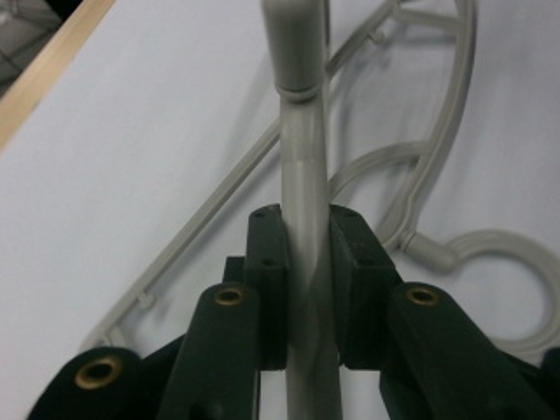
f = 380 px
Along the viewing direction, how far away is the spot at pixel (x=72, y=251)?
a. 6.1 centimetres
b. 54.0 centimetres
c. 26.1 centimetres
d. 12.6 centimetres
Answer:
c
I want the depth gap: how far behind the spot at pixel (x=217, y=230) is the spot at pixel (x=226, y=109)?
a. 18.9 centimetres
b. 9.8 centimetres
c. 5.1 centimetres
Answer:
c
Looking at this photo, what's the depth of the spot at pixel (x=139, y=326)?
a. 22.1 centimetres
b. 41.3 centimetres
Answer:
a
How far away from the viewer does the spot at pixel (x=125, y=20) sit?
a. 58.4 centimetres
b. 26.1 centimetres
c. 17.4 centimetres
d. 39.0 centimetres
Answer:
d
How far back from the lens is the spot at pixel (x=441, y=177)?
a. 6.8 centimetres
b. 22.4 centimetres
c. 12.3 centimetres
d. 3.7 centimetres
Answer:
b
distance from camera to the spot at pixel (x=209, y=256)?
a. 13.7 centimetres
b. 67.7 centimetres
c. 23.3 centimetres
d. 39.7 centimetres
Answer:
c
